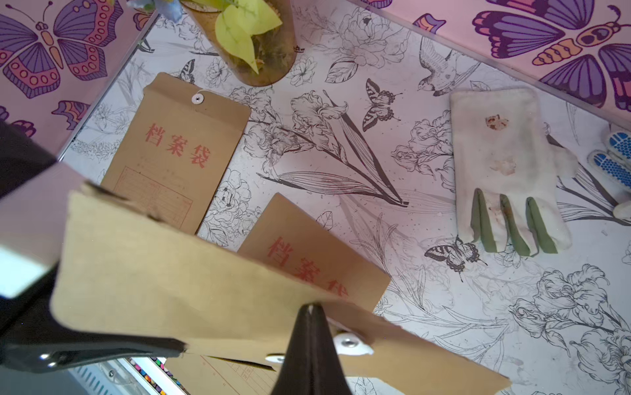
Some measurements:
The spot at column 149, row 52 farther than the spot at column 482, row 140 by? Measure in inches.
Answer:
4.6
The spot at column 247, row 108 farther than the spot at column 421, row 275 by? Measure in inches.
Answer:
3.1
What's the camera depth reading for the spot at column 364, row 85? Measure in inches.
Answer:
16.3
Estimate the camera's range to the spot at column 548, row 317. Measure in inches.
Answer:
13.0
